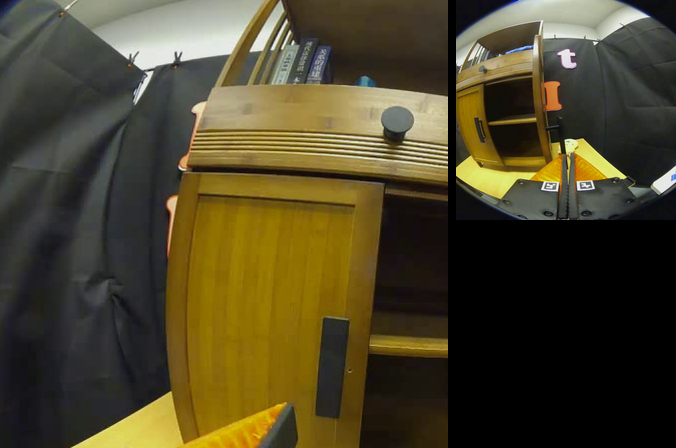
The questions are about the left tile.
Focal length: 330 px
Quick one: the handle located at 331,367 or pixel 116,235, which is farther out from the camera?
The more distant is pixel 116,235.
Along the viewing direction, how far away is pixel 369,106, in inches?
Depth: 14.5 inches.
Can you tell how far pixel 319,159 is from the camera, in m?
0.380 metres, roughly.
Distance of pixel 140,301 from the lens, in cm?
About 118.1 centimetres.
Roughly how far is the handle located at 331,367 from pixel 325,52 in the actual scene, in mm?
Just about 697 millimetres.
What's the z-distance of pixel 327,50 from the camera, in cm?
I'd estimate 61.2 centimetres.
